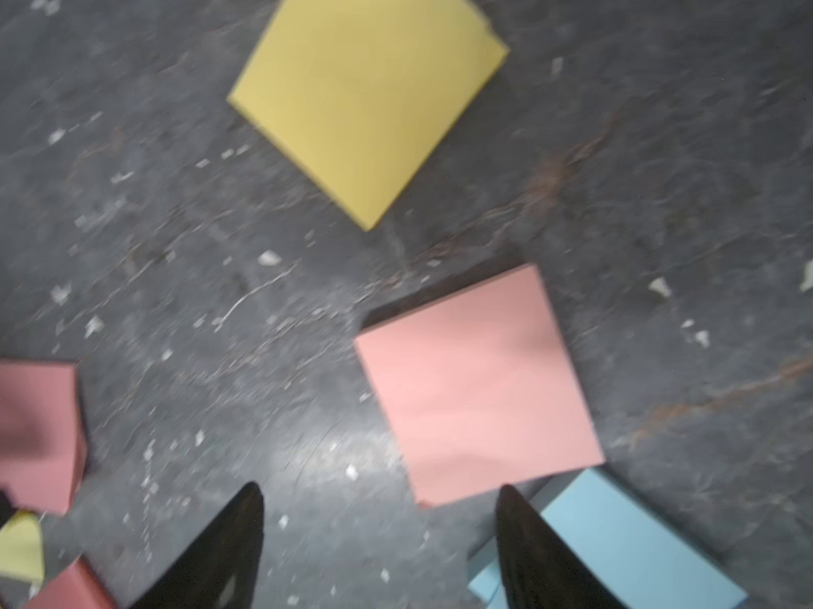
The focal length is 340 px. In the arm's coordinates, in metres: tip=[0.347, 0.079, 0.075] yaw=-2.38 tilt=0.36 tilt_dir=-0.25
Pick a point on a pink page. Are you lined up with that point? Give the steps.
Pink page: pixel (468, 367)
Spot straight below the gripper: (413, 398)
Gap right in the picture ≈ 0.024 m
Gap up in the picture ≈ 0.016 m
Picture right, in the arm's axes = (cos(yaw), sin(yaw)) = (cos(-2.38), sin(-2.38)) = (-0.724, -0.690)
Picture up, in the arm's axes = (-sin(yaw), cos(yaw)) = (0.690, -0.724)
Move = gap right * picture right + gap up * picture up = 0.024 * (-0.724, -0.690) + 0.016 * (0.690, -0.724) = (-0.006, -0.028) m
New position = tip + move = (0.347, 0.079) + (-0.006, -0.028) = (0.341, 0.051) m
Distance to move = sqrt((-0.006)^2 + (-0.028)^2) = 0.029 m
Lined up (within 0.02 m)? 0.029 >= 0.02, so no
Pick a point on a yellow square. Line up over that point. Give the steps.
Yellow square: pixel (366, 70)
Spot straight below the gripper: (413, 398)
Gap right in the picture ≈ -0.020 m
Gap up in the picture ≈ 0.127 m
Picture right, in the arm's axes = (cos(yaw), sin(yaw)) = (cos(-2.38), sin(-2.38)) = (-0.724, -0.690)
Picture up, in the arm's axes = (-sin(yaw), cos(yaw)) = (0.690, -0.724)
Move = gap right * picture right + gap up * picture up = -0.020 * (-0.724, -0.690) + 0.127 * (0.690, -0.724) = (0.102, -0.078) m
New position = tip + move = (0.347, 0.079) + (0.102, -0.078) = (0.449, 0.001) m
Distance to move = sqrt(0.102^2 + (-0.078)^2) = 0.128 m
Lined up already (within 0.02 m)? 0.128 >= 0.02, so no
